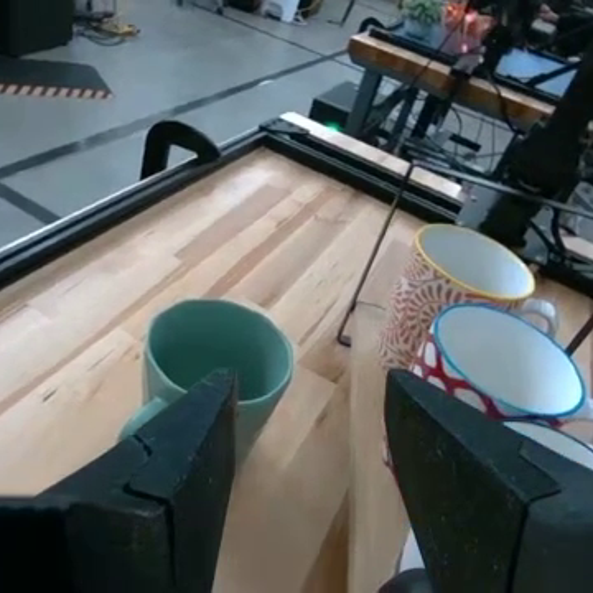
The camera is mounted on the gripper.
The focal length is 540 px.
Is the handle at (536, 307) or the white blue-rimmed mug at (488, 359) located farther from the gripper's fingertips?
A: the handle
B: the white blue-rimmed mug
A
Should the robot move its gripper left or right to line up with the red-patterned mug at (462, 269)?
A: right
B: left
A
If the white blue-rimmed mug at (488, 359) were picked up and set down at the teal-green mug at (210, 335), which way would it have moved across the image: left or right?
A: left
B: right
A
